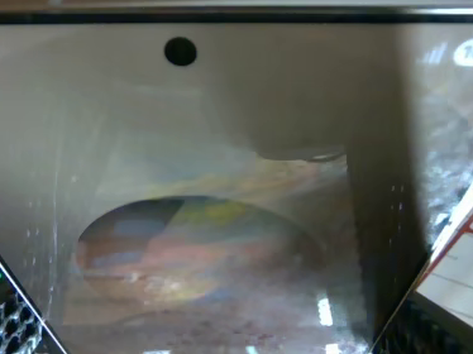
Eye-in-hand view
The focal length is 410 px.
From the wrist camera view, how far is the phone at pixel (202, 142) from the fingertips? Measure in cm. 4.9 cm
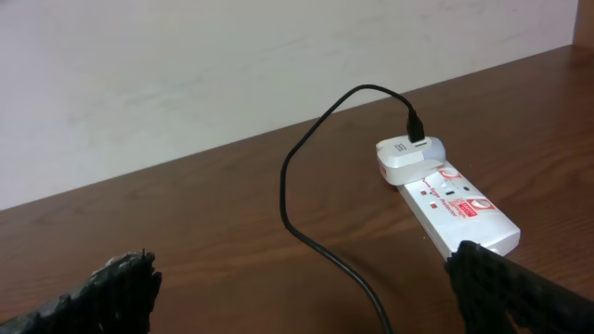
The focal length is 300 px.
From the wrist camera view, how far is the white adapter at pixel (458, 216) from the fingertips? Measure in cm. 22.6 cm
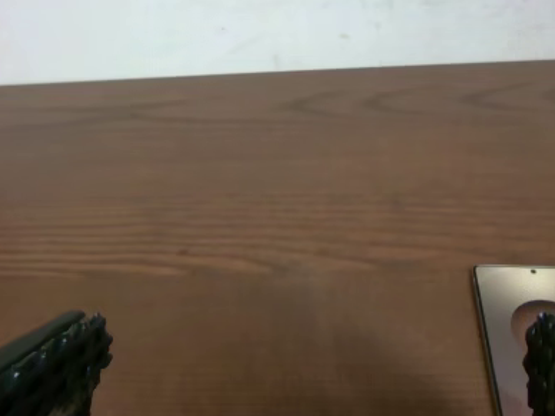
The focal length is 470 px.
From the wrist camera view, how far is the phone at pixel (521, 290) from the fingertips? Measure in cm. 23.5 cm
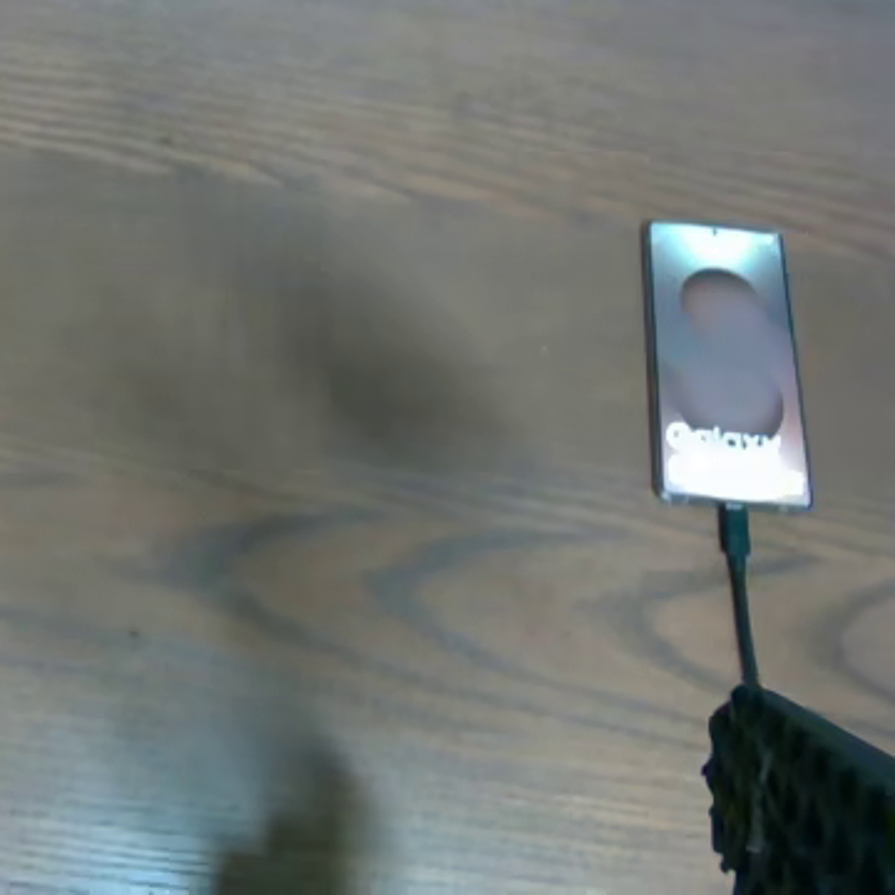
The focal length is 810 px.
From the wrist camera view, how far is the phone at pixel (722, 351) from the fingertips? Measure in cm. 39.9 cm
